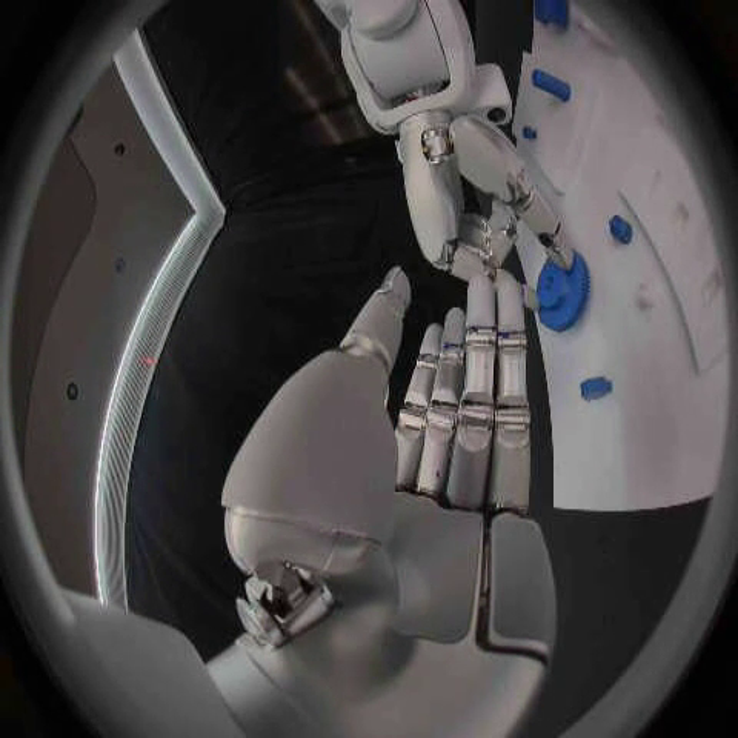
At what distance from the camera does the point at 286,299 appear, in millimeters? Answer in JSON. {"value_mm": 823}
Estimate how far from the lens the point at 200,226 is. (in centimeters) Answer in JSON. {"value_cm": 109.8}
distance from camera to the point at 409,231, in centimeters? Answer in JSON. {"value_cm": 79.9}
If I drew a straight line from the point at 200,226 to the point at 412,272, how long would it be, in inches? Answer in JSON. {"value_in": 61.5}
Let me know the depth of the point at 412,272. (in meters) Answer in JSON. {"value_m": 0.735}
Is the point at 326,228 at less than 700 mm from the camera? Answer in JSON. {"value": false}
